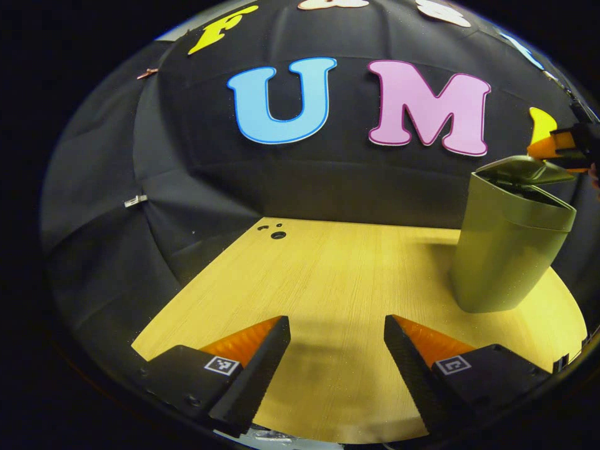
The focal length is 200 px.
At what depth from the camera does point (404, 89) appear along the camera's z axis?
0.349m

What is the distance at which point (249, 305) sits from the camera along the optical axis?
0.404 metres

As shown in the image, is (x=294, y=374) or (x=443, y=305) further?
(x=443, y=305)

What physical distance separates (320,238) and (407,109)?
51.1 centimetres

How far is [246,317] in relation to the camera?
374mm

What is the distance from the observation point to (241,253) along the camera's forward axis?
0.602 m

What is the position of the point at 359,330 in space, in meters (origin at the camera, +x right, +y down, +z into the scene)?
(0.105, 0.227, 0.317)

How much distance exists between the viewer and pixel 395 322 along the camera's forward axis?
4.83 inches

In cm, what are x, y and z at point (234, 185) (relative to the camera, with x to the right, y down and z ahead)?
(-24.7, -16.2, 70.0)

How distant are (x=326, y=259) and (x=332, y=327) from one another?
23.7 centimetres

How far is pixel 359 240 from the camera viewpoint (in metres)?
0.601

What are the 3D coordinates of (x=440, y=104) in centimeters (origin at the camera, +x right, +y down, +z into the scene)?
(34.5, -37.1, 33.1)

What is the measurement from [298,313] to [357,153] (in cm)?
48.3

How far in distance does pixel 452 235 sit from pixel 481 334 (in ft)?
1.426

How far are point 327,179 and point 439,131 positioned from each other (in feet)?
1.219

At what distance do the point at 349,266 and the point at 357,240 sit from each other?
13.8 centimetres

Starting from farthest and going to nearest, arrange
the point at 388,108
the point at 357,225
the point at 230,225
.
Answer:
the point at 230,225
the point at 357,225
the point at 388,108

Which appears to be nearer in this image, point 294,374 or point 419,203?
point 294,374

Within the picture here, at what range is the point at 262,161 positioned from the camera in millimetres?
607

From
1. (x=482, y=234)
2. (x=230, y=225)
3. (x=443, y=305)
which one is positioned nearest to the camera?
(x=482, y=234)

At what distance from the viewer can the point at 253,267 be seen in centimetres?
53.3

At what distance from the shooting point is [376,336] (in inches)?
11.65

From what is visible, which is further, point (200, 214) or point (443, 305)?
point (200, 214)
